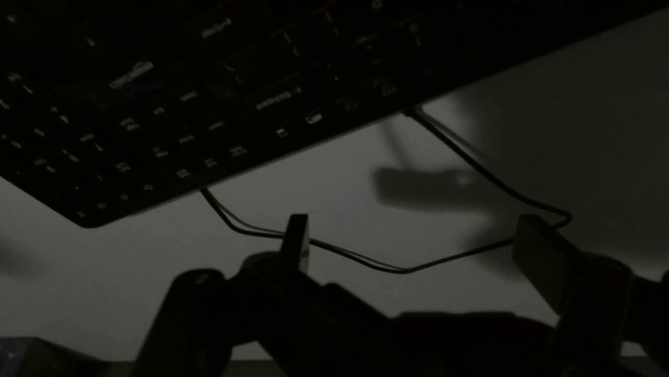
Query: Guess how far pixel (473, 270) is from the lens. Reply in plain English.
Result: It's roughly 310 mm from the lens.
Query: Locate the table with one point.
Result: (334, 173)
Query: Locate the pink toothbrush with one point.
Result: I don't see a pink toothbrush.
